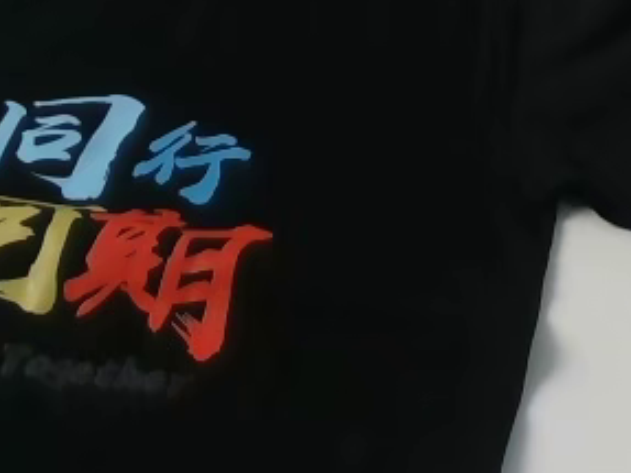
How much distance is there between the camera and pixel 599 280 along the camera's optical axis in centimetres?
49.0

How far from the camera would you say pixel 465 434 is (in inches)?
17.43

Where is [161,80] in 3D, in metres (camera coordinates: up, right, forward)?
(0.064, -0.063, 0.564)

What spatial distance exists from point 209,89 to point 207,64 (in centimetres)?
1.5

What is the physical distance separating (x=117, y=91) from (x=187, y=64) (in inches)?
1.24

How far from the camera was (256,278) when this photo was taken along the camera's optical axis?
1.609 feet

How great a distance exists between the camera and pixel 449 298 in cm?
48.4

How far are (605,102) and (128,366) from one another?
22.3 cm

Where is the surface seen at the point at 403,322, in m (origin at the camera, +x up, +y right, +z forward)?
(-0.031, 0.031, 0.477)

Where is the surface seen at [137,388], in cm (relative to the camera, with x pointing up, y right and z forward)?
(-5.1, -5.9, 45.9)

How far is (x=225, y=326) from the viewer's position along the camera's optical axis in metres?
0.476

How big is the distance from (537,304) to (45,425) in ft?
0.574

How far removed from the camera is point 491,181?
0.523m

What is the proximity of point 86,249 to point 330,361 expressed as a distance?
0.103m

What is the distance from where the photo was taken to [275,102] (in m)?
0.554

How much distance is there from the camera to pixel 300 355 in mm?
467

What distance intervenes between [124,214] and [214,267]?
4.4cm

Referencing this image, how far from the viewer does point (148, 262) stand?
49.6 centimetres
